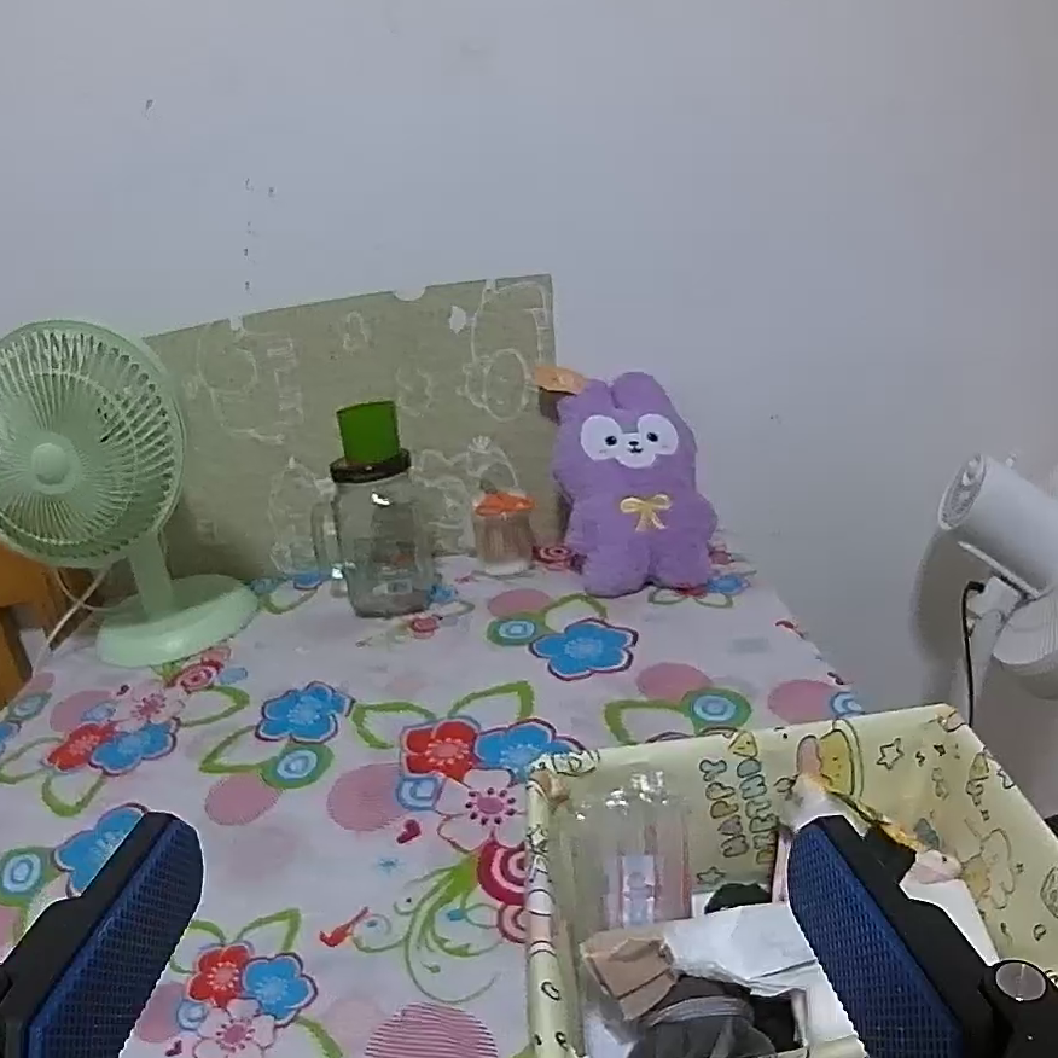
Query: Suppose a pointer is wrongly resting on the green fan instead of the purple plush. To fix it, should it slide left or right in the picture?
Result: Right
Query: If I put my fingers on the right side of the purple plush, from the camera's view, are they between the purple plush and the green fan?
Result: No
